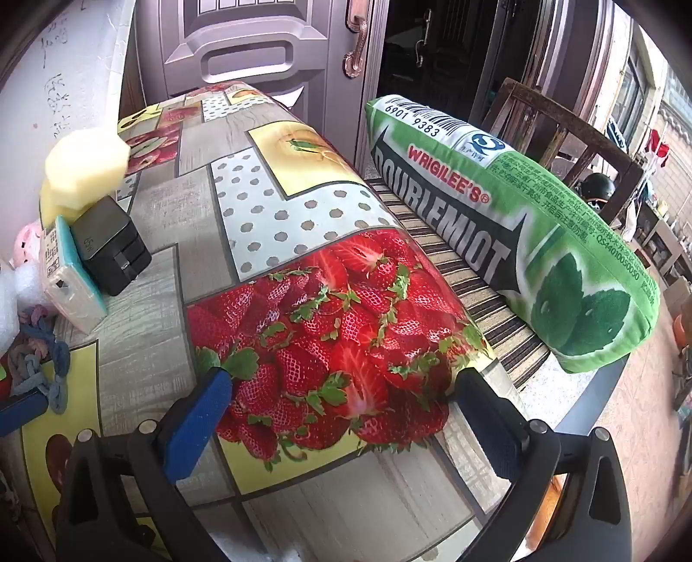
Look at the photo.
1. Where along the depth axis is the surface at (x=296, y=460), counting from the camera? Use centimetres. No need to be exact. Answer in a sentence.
The z-distance from the camera to the surface at (x=296, y=460) is 9 centimetres.
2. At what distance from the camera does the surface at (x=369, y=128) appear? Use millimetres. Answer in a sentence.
The surface at (x=369, y=128) lies at roughly 497 millimetres from the camera.
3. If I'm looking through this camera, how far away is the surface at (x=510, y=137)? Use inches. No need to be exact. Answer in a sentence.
The surface at (x=510, y=137) lies at roughly 16 inches from the camera.
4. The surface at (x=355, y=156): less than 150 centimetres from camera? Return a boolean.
True
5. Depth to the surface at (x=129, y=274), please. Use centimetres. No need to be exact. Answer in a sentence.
The distance between the lens and the surface at (x=129, y=274) is 13 centimetres.
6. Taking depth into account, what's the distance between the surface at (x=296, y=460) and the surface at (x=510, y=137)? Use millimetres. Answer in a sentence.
The straight-line distance between the surface at (x=296, y=460) and the surface at (x=510, y=137) is 635 millimetres.
